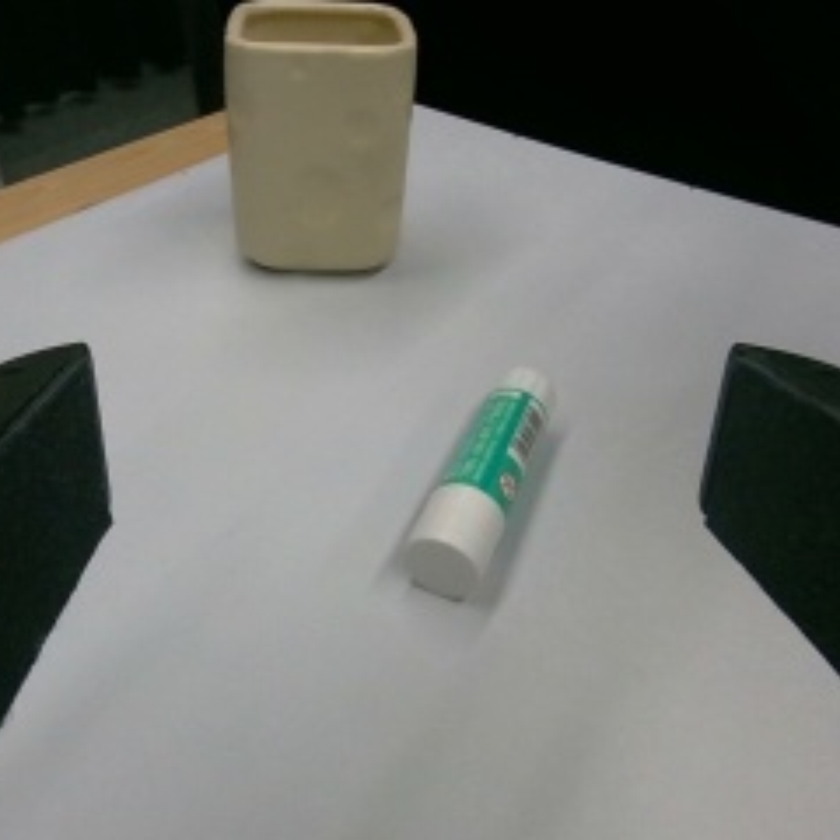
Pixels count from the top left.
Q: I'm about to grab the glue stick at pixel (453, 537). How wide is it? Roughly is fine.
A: Around 2 cm
